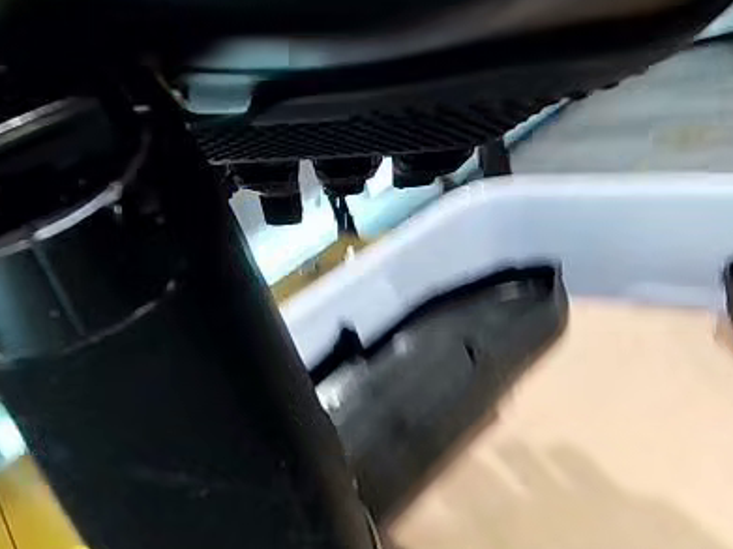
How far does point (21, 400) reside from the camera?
0.061 metres

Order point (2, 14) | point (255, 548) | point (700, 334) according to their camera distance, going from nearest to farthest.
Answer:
point (2, 14)
point (255, 548)
point (700, 334)

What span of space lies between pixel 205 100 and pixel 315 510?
0.187ft

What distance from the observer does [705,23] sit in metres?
0.070

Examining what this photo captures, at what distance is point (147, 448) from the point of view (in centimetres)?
6.3

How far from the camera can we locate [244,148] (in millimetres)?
75

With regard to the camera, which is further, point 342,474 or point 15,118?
point 342,474

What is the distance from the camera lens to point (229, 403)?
6.5 centimetres

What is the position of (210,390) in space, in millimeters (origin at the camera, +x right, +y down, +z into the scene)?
(-18, 14, 64)

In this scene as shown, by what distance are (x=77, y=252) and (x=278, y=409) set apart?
32mm

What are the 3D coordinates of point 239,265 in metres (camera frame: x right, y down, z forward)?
(-0.016, -0.001, 0.070)

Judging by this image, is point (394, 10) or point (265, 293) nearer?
point (394, 10)

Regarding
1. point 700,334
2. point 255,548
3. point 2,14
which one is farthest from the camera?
point 700,334

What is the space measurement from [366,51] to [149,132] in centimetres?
2.4

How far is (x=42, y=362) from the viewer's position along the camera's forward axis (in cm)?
5.8

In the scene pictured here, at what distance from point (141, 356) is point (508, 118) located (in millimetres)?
53

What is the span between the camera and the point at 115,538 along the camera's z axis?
6.9 centimetres

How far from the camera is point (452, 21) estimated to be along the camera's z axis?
0.057 m

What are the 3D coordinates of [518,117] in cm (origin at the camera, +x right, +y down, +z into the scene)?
(1.8, -2.0, 7.4)

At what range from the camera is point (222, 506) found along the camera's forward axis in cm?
6.8
